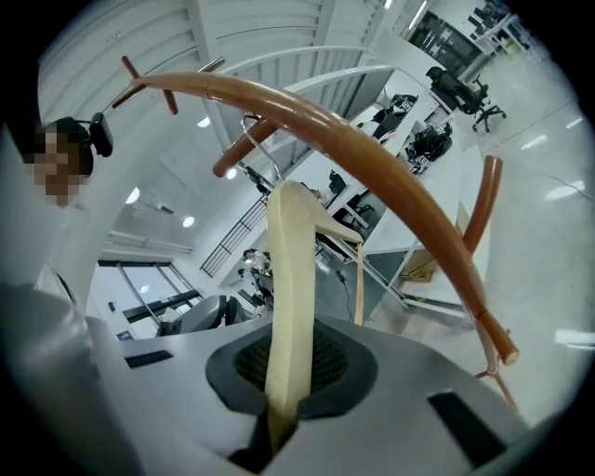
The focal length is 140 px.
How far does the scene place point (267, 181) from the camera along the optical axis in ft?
2.87

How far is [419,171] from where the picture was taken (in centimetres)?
77.5

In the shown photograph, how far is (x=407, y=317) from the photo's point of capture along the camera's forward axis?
0.85 metres

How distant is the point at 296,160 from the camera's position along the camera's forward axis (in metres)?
0.95

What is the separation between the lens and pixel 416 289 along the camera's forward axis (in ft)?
2.57

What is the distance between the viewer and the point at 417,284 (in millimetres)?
790

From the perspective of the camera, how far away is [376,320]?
2.959ft

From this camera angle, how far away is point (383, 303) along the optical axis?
93.8cm
